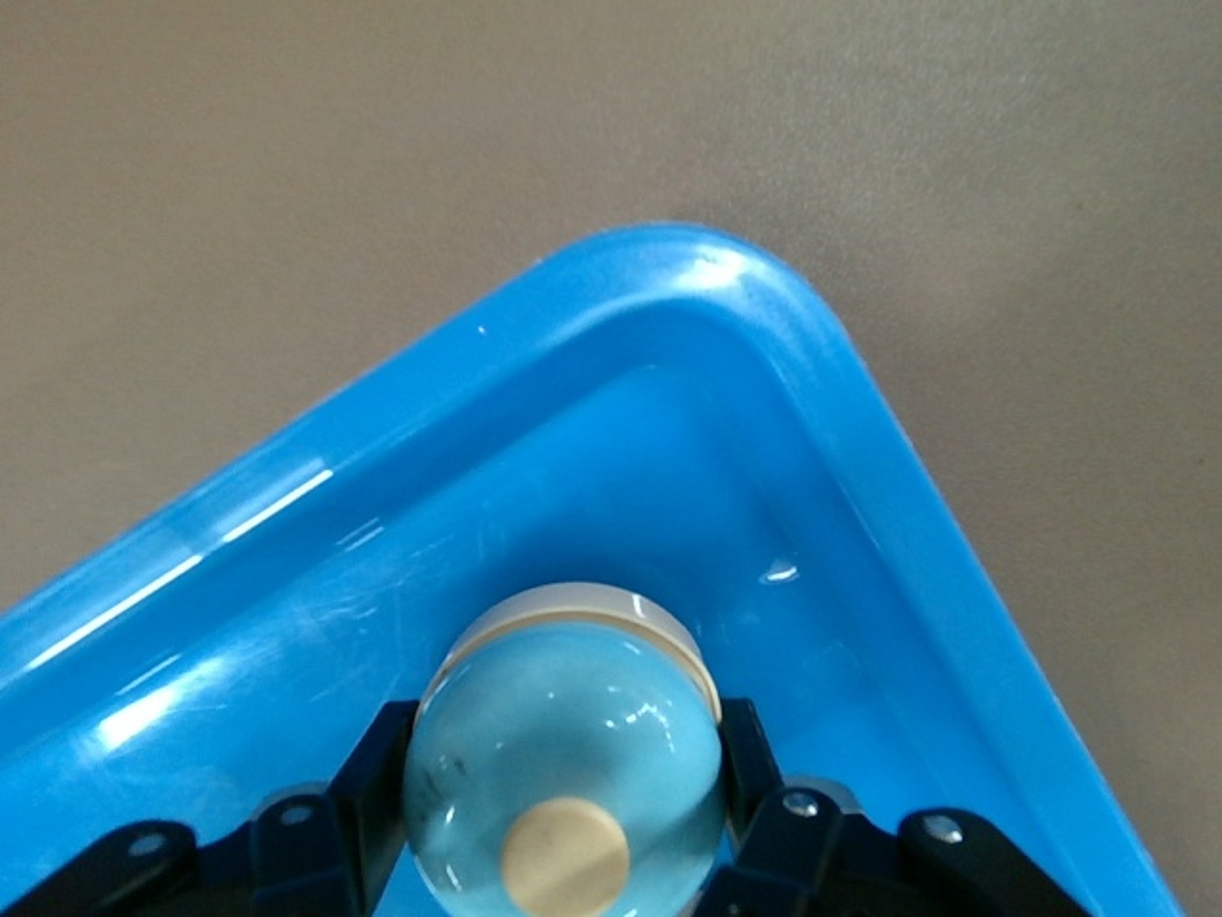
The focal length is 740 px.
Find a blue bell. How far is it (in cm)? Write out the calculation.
Location: (568, 755)
Opposite edges: (407, 749), (720, 749)
Apparent size = 720 - 407 = 313 px
Actual size ≈ 5.4 cm
Distance from the camera = focal length · actual size / apparent size = 740 · 5.4 / 313 = 12.8 cm
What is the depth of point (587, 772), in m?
0.117
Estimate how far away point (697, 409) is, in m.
0.156
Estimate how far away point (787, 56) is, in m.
0.154
